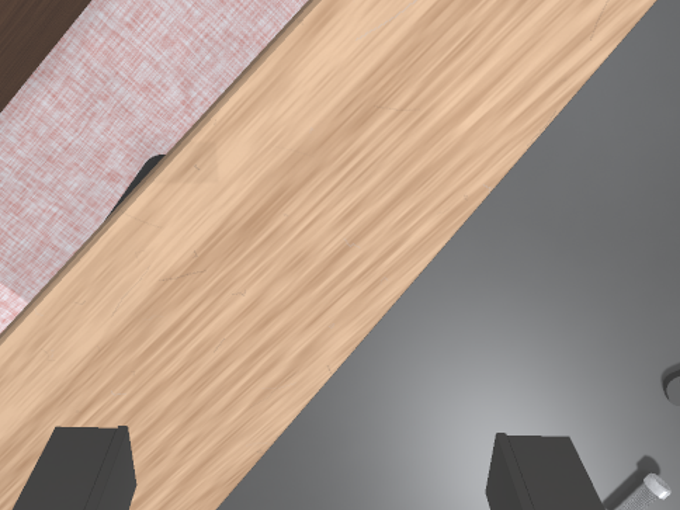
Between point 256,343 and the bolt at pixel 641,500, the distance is 0.22 metres.
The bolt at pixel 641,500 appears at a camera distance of 0.34 metres.
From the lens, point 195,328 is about 0.29 metres away.
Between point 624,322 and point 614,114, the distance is 0.10 metres.
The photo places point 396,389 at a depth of 0.31 metres.
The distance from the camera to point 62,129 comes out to 1.15 metres.
